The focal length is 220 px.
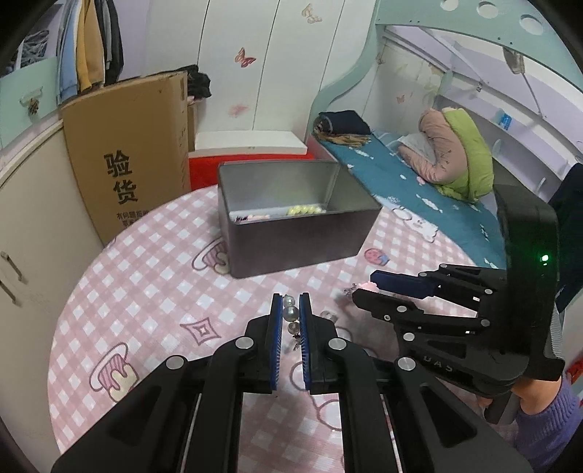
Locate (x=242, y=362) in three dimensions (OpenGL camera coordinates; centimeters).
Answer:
(-1.8, -4.3, -7.3)

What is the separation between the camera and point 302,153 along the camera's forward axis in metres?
1.268

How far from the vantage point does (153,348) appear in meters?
0.140

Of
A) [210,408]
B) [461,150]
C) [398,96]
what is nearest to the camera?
[210,408]

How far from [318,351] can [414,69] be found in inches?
81.83

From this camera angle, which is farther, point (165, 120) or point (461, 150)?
point (461, 150)

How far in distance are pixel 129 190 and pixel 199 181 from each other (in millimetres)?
501

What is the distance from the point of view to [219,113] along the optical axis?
1217mm

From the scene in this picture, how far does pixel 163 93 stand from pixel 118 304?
643 mm

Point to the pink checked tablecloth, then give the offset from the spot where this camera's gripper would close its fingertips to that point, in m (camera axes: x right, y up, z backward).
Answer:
(146, 291), offset (-0.135, -0.009, -0.042)

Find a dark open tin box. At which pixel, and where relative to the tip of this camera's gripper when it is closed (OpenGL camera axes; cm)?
(292, 218), offset (0.0, 5.4, -4.0)

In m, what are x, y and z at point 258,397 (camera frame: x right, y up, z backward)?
(-0.025, -0.111, -0.135)

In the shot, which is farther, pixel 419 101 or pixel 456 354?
pixel 419 101

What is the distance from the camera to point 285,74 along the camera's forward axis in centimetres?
113.8

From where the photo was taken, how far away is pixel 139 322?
15.1cm

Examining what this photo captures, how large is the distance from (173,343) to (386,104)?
194.8cm

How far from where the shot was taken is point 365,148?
1371 millimetres

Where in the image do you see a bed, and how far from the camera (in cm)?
(419, 189), 112.8 cm

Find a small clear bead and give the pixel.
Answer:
(328, 315)

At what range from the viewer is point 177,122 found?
0.613 meters

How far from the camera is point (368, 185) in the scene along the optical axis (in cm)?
100.2

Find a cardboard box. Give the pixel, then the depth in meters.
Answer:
[131, 153], 0.579 meters
